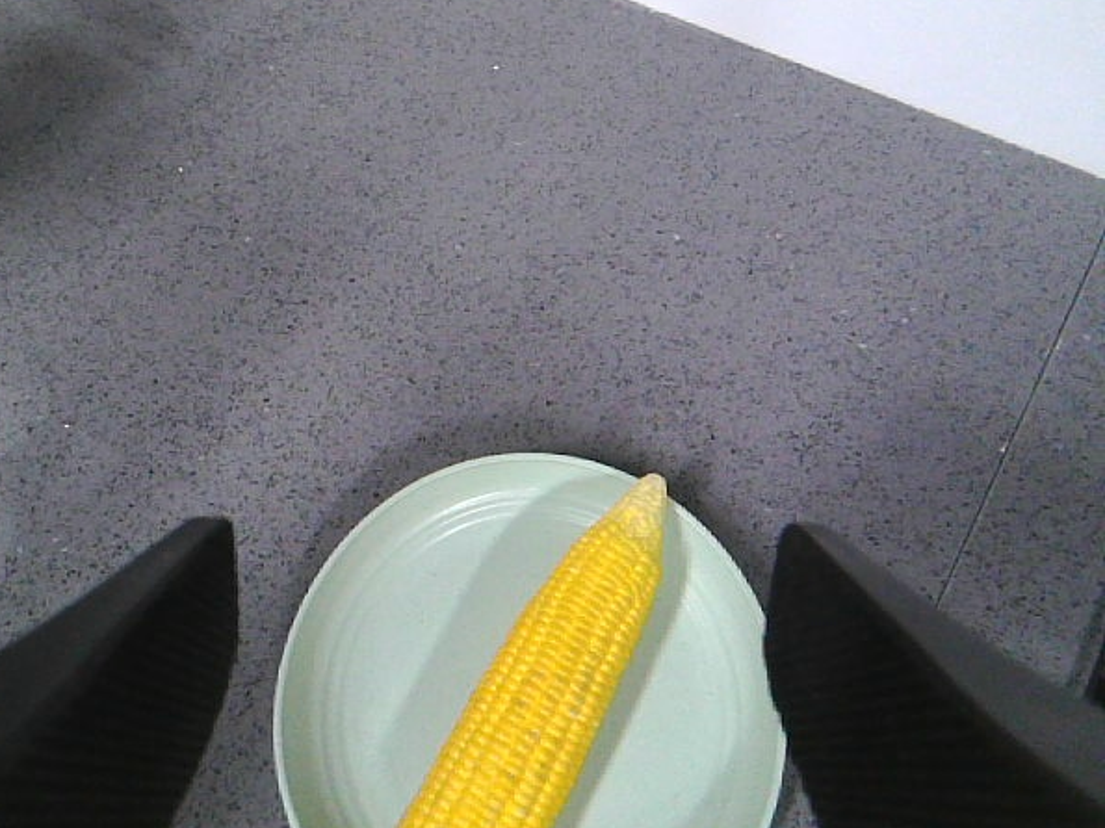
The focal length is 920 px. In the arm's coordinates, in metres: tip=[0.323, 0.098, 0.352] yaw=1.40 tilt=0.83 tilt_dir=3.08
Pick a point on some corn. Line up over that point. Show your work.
Corn: pixel (504, 773)
Going straight down, the gripper lands at: (575, 730)
Error right in the picture ≈ -0.025 m
Error up in the picture ≈ -0.013 m
Picture right, in the arm's axes = (cos(yaw), sin(yaw)) = (cos(1.40), sin(1.40)) = (0.170, 0.985)
Picture up, in the arm's axes = (-sin(yaw), cos(yaw)) = (-0.985, 0.170)
Move = error right · picture right + error up · picture up = -0.025 · (0.170, 0.985) + (-0.013) · (-0.985, 0.170) = (0.009, -0.027) m
Target = tip + move = (0.323, 0.098) + (0.009, -0.027) = (0.332, 0.071) m
Length of the move = √(0.009² + (-0.027)²) = 0.028 m
Lined up to begin with (within 0.02 m)? 0.028 ≥ 0.02, so no
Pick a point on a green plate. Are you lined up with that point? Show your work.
Green plate: pixel (409, 609)
Going straight down, the gripper lands at: (575, 730)
Error right in the picture ≈ -0.070 m
Error up in the picture ≈ 0.050 m
Picture right, in the arm's axes = (cos(yaw), sin(yaw)) = (cos(1.40), sin(1.40)) = (0.170, 0.985)
Picture up, in the arm's axes = (-sin(yaw), cos(yaw)) = (-0.985, 0.170)
Move = error right · picture right + error up · picture up = -0.070 · (0.170, 0.985) + 0.050 · (-0.985, 0.170) = (-0.061, -0.060) m
Target = tip + move = (0.323, 0.098) + (-0.061, -0.060) = (0.262, 0.038) m
Length of the move = √((-0.061)² + (-0.060)²) = 0.086 m
Lined up (within 0.02 m)? 0.086 ≥ 0.02, so no
